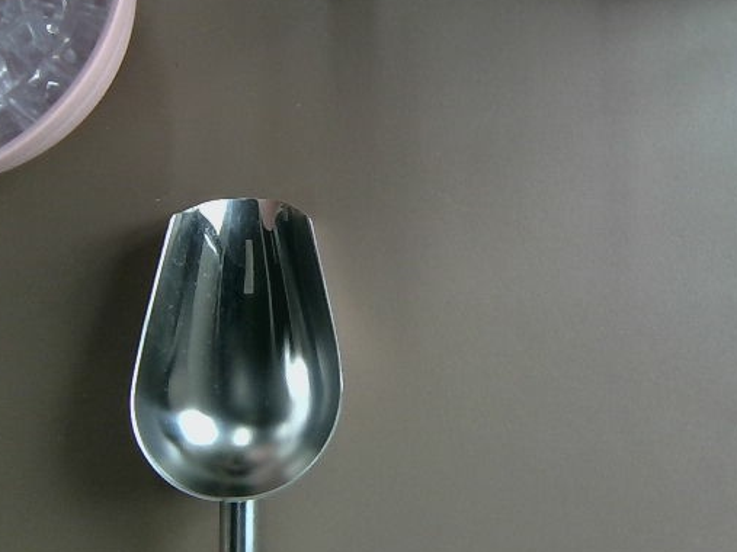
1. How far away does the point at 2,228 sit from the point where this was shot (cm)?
around 35.7 centimeters
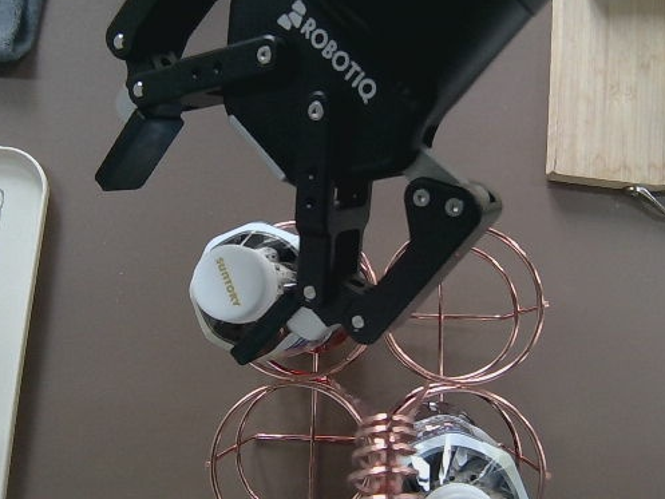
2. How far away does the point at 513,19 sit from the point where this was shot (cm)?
around 15.8 centimeters
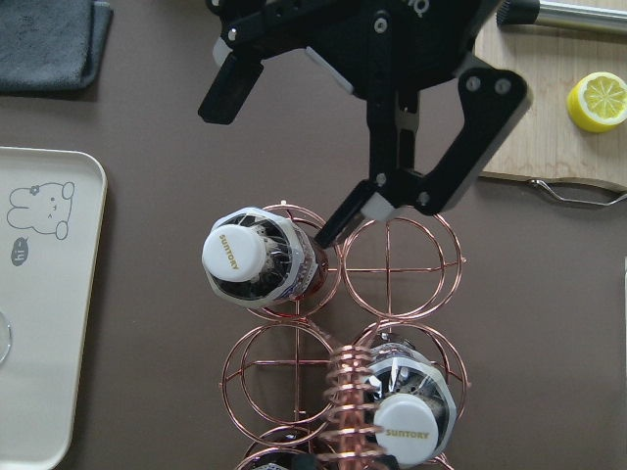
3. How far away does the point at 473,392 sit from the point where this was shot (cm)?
around 44.2 centimeters
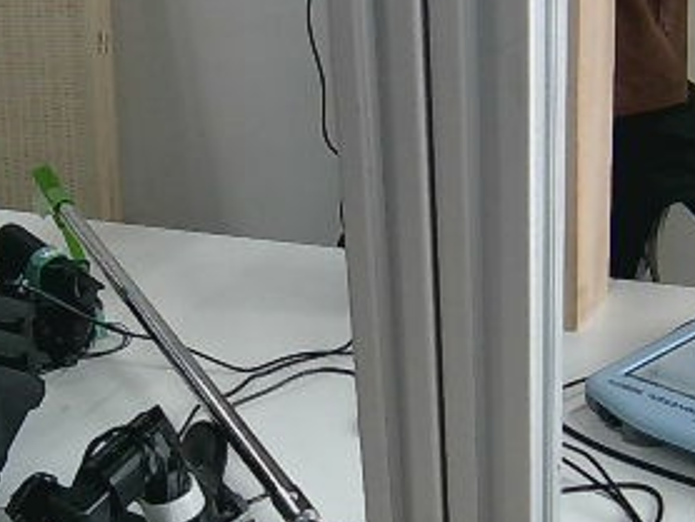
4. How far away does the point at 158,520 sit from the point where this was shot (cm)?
around 66.7 centimeters
